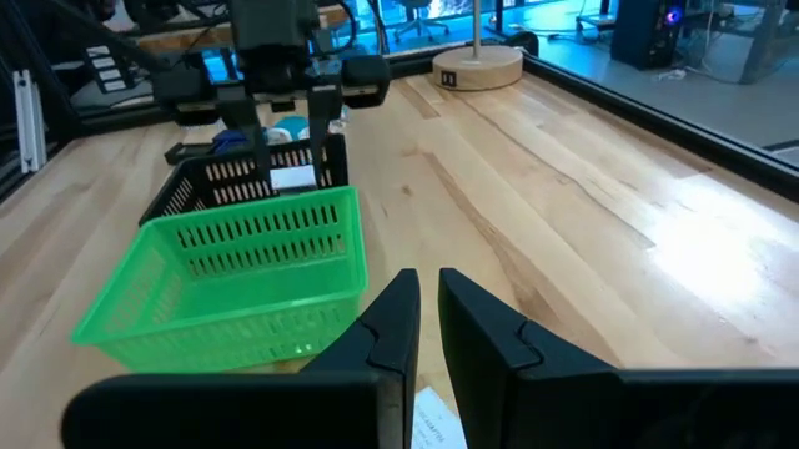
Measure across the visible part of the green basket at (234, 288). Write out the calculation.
True size ≈ 15.2 cm
Edge pixels: (90, 310), (365, 265)
Apparent size = √((365 - 90)² + (310 - 265)²) = 279 px
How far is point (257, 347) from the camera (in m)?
0.23
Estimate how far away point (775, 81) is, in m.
2.71
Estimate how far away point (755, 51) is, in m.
2.71
